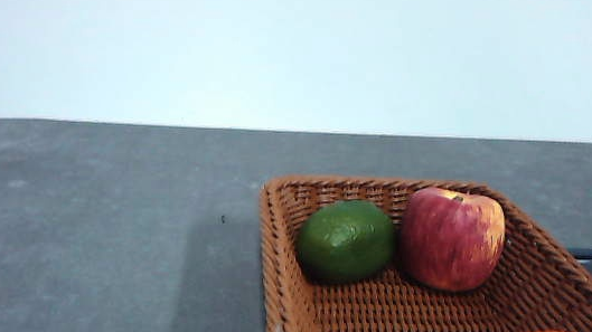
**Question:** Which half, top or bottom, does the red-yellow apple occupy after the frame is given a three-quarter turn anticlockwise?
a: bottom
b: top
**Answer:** a: bottom

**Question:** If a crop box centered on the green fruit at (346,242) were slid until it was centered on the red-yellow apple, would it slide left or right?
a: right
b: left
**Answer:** a: right

